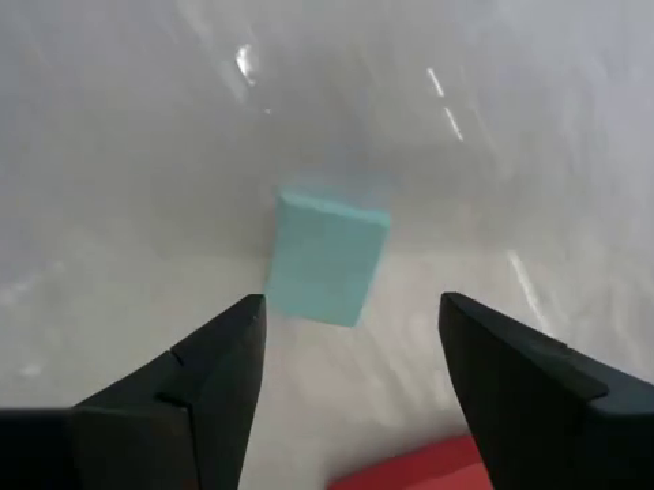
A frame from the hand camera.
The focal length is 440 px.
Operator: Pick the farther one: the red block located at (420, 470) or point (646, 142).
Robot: The red block located at (420, 470) is further away.
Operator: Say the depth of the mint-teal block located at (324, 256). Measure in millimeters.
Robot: The camera is 133 millimeters from the mint-teal block located at (324, 256).
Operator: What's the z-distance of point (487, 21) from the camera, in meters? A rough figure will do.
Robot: Estimated at 0.12 meters.
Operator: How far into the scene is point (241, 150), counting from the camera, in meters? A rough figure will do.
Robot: Roughly 0.13 meters from the viewpoint.
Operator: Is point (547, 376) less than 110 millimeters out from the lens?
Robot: Yes.
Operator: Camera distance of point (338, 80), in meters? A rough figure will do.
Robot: 0.12 meters, roughly.
